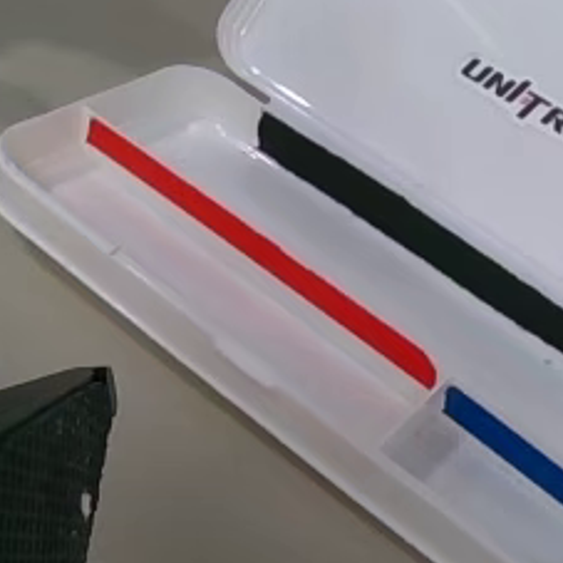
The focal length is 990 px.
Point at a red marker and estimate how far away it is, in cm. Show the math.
Location: (117, 147)
Edges: (90, 126), (435, 377)
Span in pixels = √((435 - 90)² + (377 - 126)²) = 427 px
True span ≈ 12.2 cm
Depth = focal length × true span / span in pixels = 990 × 12.2 / 427 = 28.3 cm
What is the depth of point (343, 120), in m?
0.306
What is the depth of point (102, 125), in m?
0.278
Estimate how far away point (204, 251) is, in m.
0.273
